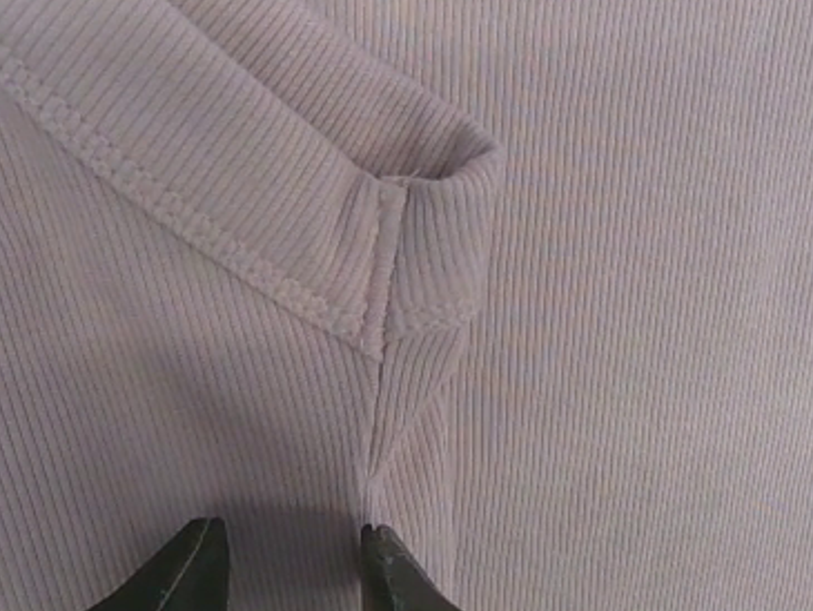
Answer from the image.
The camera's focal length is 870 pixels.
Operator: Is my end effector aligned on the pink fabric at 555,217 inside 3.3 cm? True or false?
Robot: False.
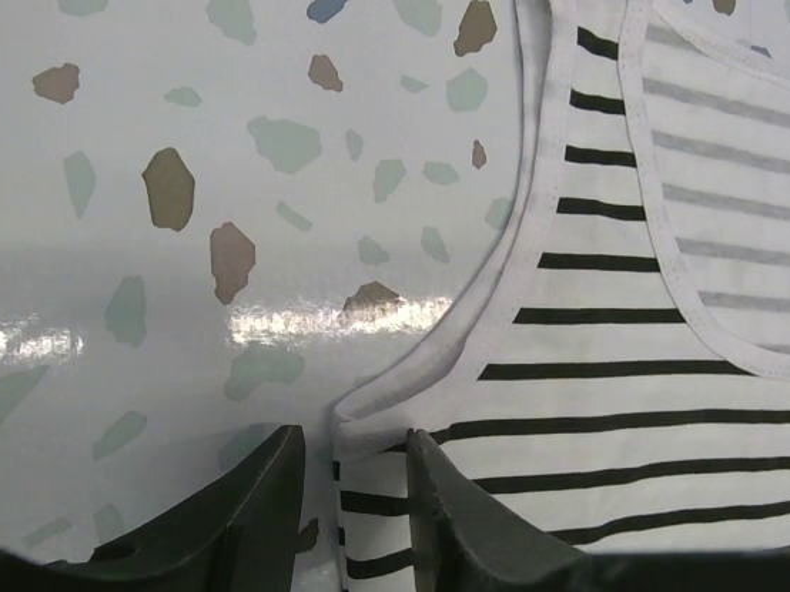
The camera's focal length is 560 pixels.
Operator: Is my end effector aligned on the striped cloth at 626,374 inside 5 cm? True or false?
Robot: False.
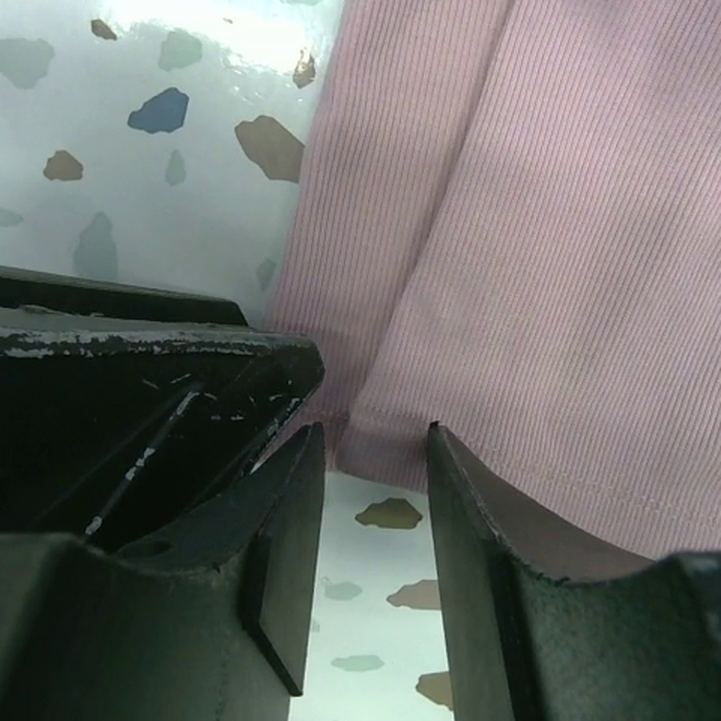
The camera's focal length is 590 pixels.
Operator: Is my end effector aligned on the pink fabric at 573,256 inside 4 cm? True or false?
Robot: False.
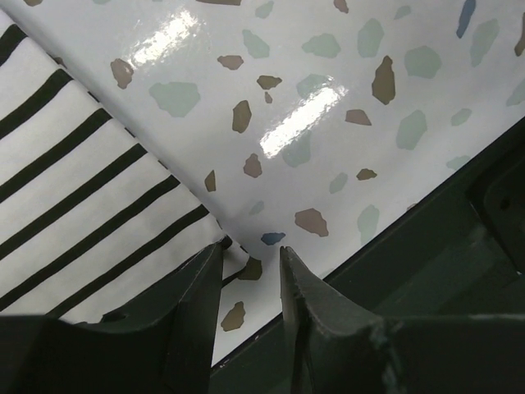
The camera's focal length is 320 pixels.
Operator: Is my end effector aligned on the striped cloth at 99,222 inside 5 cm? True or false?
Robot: False.
